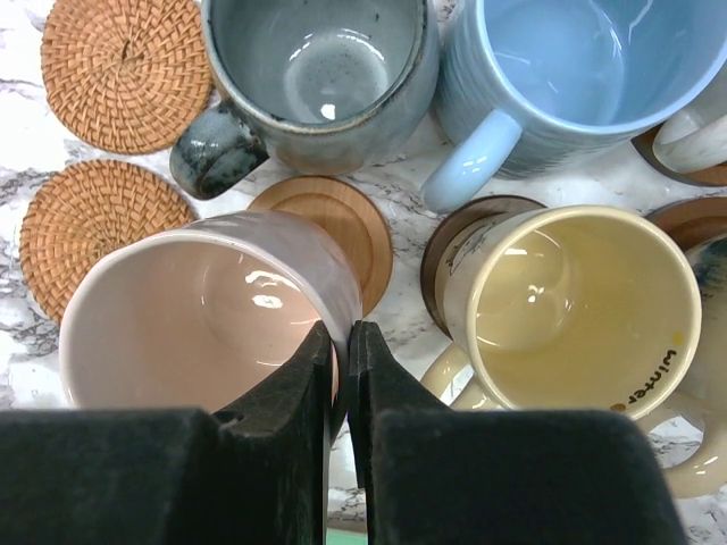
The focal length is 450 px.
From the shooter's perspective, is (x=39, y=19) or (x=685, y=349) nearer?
(x=685, y=349)

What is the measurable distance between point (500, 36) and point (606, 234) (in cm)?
12.9

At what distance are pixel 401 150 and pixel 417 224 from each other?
42 mm

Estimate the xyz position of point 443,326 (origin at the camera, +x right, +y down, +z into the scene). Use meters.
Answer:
(0.044, 0.029, 0.254)

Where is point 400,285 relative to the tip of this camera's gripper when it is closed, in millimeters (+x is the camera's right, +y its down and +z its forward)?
(27, -12, 108)

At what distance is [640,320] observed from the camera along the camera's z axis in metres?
0.18

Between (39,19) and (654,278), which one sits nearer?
(654,278)

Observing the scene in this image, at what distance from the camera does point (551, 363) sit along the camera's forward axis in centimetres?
22.1

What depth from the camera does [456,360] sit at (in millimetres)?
230

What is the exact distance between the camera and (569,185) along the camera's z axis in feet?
0.81

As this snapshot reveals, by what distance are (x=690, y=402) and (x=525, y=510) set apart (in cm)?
20.9

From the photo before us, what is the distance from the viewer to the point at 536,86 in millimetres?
237

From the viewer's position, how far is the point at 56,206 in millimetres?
254

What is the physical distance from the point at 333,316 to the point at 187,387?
85 millimetres

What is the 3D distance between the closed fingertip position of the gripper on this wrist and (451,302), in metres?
0.06

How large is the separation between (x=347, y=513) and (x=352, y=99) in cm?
23.7

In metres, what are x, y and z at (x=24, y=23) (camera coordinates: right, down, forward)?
(-0.191, -0.141, 0.249)

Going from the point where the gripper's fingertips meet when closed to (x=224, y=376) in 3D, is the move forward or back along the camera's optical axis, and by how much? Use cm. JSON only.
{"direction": "forward", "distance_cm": 4.0}

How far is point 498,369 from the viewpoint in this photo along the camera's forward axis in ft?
0.72

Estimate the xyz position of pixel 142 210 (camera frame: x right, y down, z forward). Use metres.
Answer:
(-0.127, -0.036, 0.254)

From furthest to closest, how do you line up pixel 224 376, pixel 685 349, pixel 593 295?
pixel 593 295 → pixel 224 376 → pixel 685 349

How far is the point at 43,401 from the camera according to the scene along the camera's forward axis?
0.27 m

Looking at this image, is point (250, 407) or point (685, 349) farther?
point (685, 349)

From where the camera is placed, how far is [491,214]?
244 mm

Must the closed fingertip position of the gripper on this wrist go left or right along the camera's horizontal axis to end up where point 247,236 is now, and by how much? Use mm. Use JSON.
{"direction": "left", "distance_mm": 27}

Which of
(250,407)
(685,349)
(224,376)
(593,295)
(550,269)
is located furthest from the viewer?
(550,269)

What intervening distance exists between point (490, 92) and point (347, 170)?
73 millimetres
